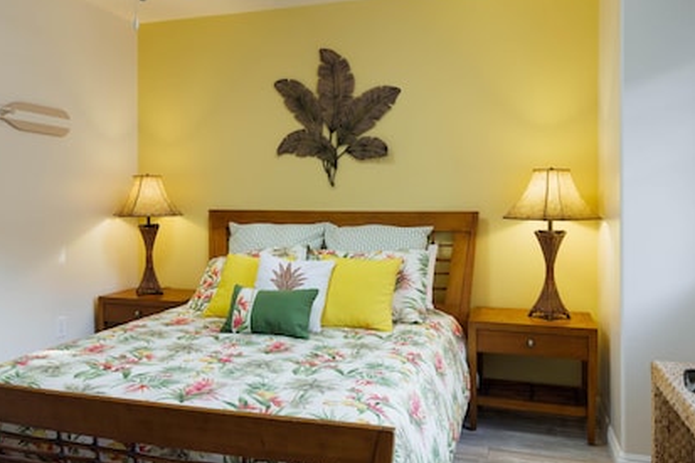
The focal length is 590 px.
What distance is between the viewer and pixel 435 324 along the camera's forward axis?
3.08 m

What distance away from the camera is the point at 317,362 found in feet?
7.57

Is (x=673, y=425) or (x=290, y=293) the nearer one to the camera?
(x=673, y=425)

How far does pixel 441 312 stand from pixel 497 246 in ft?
1.81

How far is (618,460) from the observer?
281cm

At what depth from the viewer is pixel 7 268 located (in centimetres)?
316

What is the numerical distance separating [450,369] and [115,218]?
2.59 m

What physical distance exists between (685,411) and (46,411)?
199cm

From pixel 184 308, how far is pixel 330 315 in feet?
3.18

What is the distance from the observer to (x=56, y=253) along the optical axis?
3514mm

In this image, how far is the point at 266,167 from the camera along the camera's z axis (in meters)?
3.98

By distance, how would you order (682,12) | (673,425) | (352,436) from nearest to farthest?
(352,436) → (673,425) → (682,12)

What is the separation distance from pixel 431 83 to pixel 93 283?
8.39 feet

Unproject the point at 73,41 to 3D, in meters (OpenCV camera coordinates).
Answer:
(-1.73, -1.20, 3.62)

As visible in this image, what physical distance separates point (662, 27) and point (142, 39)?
129 inches

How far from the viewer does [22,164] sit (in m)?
3.24

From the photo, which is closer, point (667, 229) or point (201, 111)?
point (667, 229)

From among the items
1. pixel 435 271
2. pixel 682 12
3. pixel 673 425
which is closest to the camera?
pixel 673 425

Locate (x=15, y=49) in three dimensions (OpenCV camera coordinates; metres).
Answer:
(-1.86, -1.02, 3.19)

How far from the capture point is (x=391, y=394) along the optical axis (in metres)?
1.96

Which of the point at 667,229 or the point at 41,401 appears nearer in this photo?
the point at 41,401

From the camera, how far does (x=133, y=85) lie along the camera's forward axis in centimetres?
420

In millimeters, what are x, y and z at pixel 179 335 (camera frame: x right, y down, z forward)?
(-791, 489, 2709)
